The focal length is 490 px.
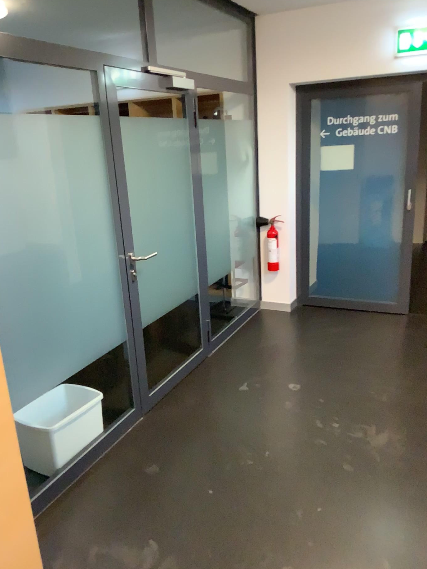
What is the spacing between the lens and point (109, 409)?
311 cm

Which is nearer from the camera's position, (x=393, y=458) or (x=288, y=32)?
(x=393, y=458)

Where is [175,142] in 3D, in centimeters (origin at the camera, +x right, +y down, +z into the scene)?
(-25, -93, 321)

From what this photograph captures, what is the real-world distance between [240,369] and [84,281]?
4.98 ft

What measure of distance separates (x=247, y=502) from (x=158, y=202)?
1797 mm

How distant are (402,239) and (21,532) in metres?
3.67

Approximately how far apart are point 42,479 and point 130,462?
447mm

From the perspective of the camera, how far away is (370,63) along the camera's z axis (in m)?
3.85

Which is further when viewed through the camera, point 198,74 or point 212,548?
point 198,74

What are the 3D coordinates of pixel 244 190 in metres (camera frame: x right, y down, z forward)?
(0.30, -0.88, 4.63)

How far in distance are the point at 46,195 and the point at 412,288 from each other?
3.42 m

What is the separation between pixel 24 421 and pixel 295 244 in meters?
3.03

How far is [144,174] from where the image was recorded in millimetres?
2905

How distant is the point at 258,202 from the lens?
15.1 feet

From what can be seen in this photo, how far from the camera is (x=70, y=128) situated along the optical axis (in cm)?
232

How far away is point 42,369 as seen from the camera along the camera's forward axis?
7.43 ft

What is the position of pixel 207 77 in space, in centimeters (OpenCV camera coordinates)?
(-4, -152, 360)

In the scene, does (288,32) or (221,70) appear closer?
(288,32)

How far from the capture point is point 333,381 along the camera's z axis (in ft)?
10.9

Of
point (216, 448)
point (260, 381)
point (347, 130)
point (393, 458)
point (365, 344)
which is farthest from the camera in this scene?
point (347, 130)

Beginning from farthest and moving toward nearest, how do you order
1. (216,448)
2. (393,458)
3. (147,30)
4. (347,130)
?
(347,130)
(147,30)
(216,448)
(393,458)

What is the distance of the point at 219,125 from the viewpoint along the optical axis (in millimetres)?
4508

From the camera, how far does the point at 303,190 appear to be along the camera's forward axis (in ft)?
15.0
